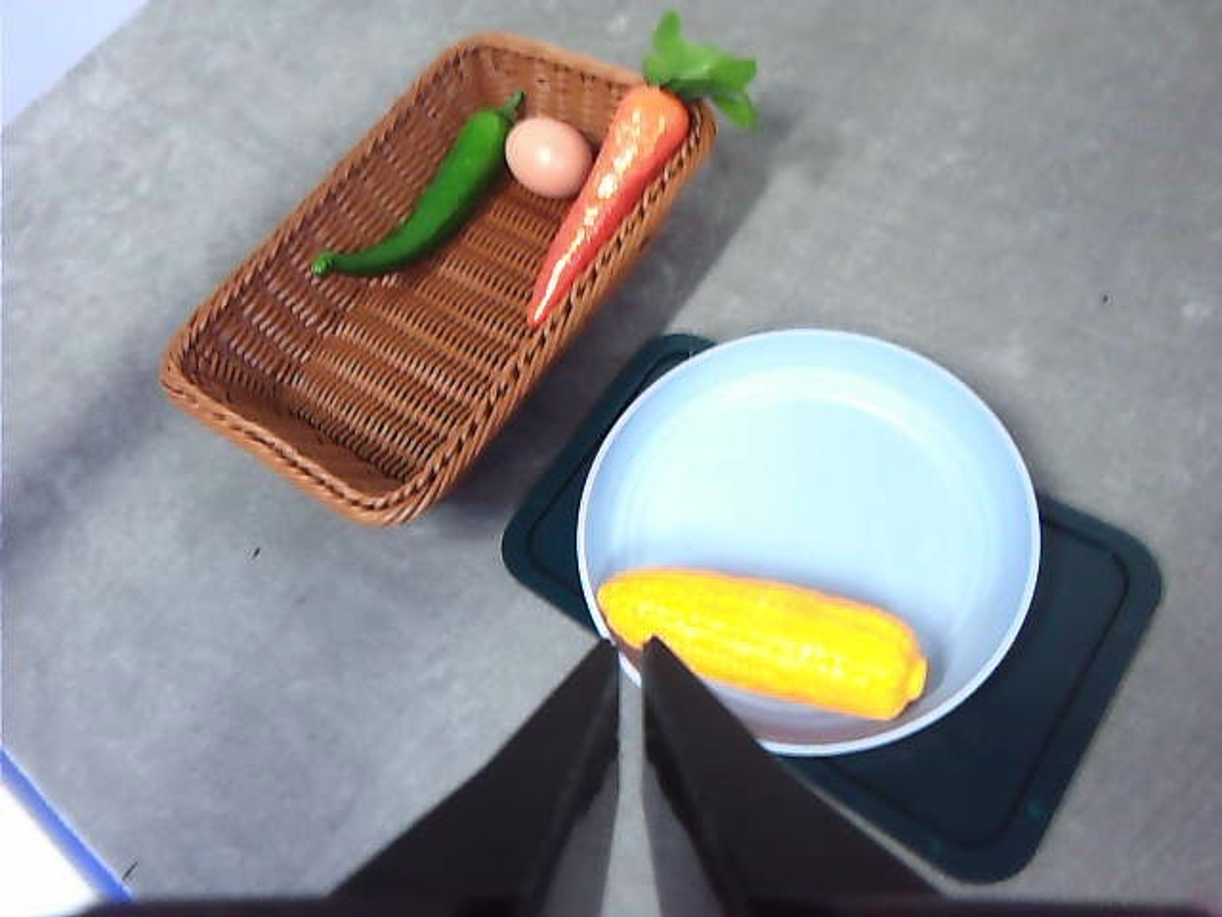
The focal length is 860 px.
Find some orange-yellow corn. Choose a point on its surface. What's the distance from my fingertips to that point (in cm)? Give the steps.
Where the fingertips would meet: pixel (633, 662), depth: about 12.3 cm
Orange-yellow corn: pixel (764, 640), depth: about 34.3 cm
Ahead = object depth - fingertip depth = 34.3 - 12.3 = 22.0 cm
Right of the fingertips: about 5.4 cm
Down from the fingertips: about 4.4 cm
Distance = sqrt(ahead^2 + right^2 + down^2) = sqrt(22.0^2 + 5.4^2 + 4.4^2) = 23.1 cm
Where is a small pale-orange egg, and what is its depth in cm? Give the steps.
Position in the image: (550, 157)
Edge pixels: (529, 189), (564, 123)
Size in pixels = sqrt((564 - 529)^2 + (189 - 123)^2) = 75 px
True size: about 4.2 cm
Depth = focal length * true size / size in pixels = 860 * 4.2 / 75 = 48.2 cm
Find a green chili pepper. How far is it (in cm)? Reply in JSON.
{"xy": [430, 191], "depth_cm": 52.0}
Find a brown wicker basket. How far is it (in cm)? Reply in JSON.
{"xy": [289, 383], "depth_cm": 50.6}
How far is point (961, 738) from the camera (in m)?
0.351
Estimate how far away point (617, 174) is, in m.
0.447
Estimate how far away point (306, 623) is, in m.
0.441
